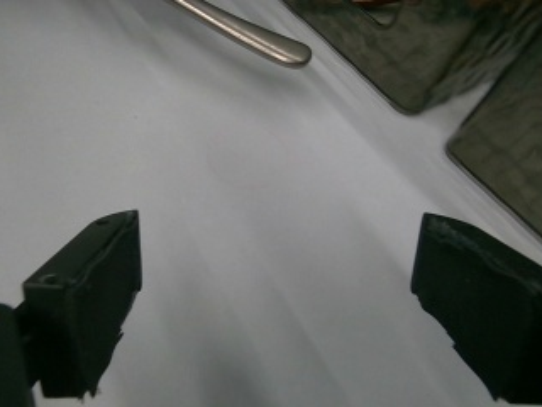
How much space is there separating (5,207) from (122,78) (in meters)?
0.090

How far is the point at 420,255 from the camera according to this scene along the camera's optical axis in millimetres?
96

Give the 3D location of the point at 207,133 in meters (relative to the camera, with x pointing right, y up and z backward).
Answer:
(-0.032, 0.035, -0.182)

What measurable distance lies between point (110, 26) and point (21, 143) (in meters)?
0.099

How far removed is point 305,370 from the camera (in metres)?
0.129

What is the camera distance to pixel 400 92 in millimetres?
205

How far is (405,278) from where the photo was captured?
15.5 centimetres

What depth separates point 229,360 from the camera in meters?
0.127

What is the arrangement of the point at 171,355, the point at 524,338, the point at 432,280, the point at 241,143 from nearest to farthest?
1. the point at 524,338
2. the point at 432,280
3. the point at 171,355
4. the point at 241,143

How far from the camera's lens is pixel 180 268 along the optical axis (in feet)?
0.467

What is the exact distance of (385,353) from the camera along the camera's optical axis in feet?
0.449

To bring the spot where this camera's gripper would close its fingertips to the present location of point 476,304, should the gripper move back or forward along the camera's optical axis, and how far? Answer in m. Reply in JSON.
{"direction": "back", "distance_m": 0.034}

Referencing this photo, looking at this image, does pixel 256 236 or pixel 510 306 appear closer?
pixel 510 306

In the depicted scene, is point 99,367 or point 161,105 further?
point 161,105

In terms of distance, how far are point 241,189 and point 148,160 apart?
4.6 centimetres

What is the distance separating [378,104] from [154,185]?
0.131 meters

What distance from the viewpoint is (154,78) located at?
19.7 centimetres

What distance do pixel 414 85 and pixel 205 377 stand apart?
0.170m

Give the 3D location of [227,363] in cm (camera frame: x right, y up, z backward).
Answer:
(-1.5, -5.6, -12.7)

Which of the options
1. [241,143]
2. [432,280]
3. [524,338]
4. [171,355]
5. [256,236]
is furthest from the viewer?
[241,143]

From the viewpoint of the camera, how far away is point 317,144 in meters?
0.188

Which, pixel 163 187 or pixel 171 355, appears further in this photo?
pixel 163 187

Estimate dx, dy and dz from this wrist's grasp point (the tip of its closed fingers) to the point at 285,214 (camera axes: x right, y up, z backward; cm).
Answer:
(0.7, 0.2, -5.0)

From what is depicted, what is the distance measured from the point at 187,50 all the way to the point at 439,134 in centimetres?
15.0

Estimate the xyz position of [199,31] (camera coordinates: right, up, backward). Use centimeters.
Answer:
(-4.5, 10.7, -22.4)

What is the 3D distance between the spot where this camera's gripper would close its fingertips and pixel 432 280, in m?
0.046

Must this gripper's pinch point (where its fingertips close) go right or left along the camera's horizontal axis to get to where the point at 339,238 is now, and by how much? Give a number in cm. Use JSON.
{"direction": "right", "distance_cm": 3.0}
